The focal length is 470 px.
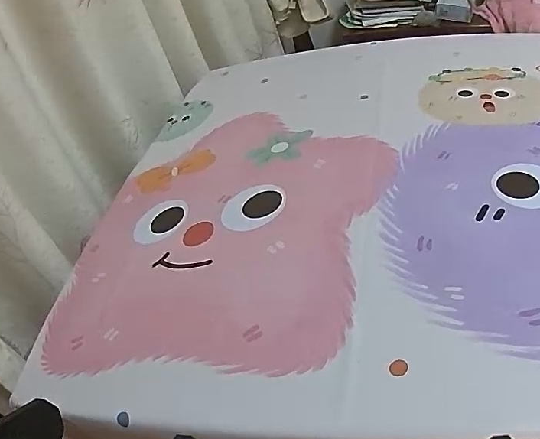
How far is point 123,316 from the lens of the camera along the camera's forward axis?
42.5 cm

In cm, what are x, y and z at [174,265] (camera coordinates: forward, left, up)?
(45.4, 9.3, -4.2)

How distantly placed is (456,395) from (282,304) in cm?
15.5

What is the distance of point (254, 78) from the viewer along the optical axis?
0.76 m

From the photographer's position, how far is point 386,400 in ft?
0.91

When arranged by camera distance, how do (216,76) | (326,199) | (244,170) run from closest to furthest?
(326,199) < (244,170) < (216,76)

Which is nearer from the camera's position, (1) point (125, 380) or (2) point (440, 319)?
(2) point (440, 319)

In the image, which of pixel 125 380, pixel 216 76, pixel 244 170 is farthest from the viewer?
pixel 216 76

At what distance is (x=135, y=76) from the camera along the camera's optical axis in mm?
735

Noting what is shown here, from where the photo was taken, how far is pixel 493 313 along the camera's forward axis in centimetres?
29.9

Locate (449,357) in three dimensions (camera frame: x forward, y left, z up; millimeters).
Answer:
(286, -118, -89)

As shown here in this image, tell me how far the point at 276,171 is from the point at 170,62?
0.44 meters

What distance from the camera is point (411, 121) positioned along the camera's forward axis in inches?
20.32

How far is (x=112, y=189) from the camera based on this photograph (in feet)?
2.36

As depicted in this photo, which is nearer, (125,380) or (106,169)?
(125,380)

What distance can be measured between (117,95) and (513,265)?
0.60 metres

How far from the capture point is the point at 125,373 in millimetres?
370

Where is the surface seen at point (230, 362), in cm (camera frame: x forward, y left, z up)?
(34.3, 3.1, -10.6)

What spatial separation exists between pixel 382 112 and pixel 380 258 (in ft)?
0.80

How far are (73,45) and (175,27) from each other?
0.862 feet

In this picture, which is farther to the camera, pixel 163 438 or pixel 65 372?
pixel 65 372

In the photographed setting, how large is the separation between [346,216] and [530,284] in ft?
0.57

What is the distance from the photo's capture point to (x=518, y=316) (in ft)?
0.95
